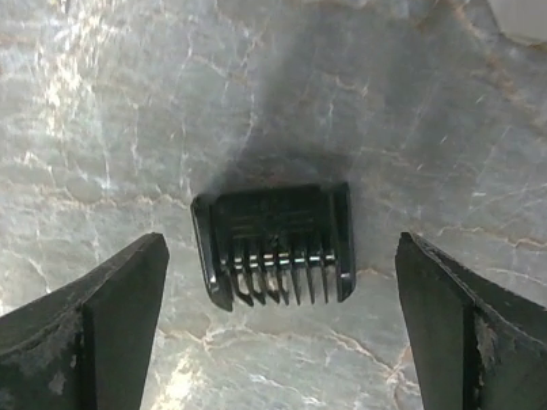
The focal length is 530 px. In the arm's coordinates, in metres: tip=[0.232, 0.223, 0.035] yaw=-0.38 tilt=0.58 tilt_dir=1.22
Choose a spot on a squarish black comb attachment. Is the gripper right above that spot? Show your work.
Squarish black comb attachment: pixel (277, 246)
Where the gripper would land: (282, 232)
Offset right in the picture ≈ -0.001 m
Offset up in the picture ≈ -0.005 m
Picture right, in the arm's axes = (cos(yaw), sin(yaw)) = (cos(-0.38), sin(-0.38)) = (0.929, -0.371)
Picture up, in the arm's axes = (-sin(yaw), cos(yaw)) = (0.371, 0.929)
Move = offset right × picture right + offset up × picture up = -0.001 × (0.929, -0.371) + (-0.005) × (0.371, 0.929) = (-0.003, -0.004) m
Target = tip + move = (0.232, 0.223) + (-0.003, -0.004) = (0.229, 0.219) m
Length of the move = √((-0.003)² + (-0.004)²) = 0.005 m
Lined up (within 0.02 m)? 0.005 < 0.02, so yes
